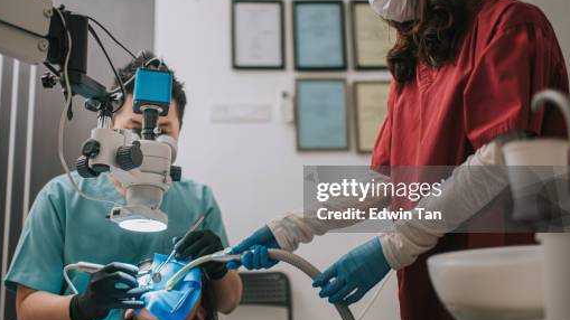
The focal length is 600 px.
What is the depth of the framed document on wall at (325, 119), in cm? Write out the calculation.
Opposite edges: (321, 79), (321, 150)
True size: about 30.1 cm
Size in the image = 150 - 79 = 71 px
Depth = focal length * true size / size in the image = 600 * 30.1 / 71 = 254.4 cm
